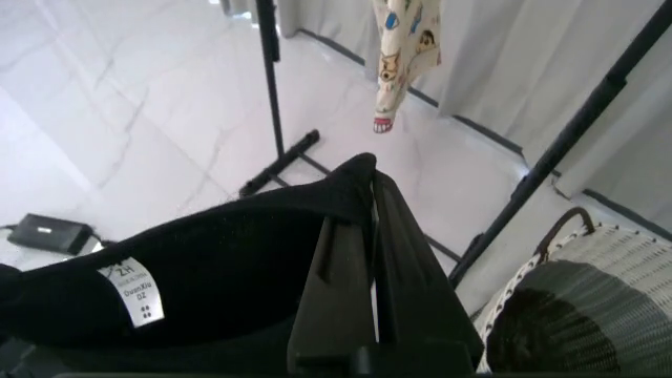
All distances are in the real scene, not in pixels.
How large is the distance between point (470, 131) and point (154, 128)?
126.8 centimetres

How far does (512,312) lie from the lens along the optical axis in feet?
2.964

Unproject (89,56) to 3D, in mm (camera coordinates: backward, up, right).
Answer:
(-1598, 632, -1156)

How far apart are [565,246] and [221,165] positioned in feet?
3.522

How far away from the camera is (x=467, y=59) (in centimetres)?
124.1

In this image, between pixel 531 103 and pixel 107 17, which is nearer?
pixel 531 103

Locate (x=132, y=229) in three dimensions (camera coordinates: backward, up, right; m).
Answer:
(-1.094, -0.131, -0.649)

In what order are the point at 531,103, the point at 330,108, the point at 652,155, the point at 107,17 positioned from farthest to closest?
1. the point at 107,17
2. the point at 330,108
3. the point at 531,103
4. the point at 652,155

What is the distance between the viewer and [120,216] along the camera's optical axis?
44.13 inches

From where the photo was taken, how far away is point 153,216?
1.124 meters

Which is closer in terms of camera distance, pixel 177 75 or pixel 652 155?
pixel 652 155

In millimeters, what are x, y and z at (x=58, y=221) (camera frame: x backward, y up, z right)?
(-1047, -99, -856)

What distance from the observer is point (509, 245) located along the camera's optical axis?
1.091m

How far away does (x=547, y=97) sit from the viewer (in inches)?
45.32

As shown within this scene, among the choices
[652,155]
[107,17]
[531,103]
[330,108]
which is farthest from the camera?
[107,17]

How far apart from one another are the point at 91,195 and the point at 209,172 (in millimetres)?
398

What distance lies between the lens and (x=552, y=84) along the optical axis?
111.6 centimetres

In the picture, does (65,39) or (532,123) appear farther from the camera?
(65,39)

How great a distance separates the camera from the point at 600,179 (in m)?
1.117

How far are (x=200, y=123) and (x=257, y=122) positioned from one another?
23.2 centimetres

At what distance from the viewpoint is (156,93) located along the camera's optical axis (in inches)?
57.68

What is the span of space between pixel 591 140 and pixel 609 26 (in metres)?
0.328

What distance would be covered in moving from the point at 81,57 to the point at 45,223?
96.3 centimetres
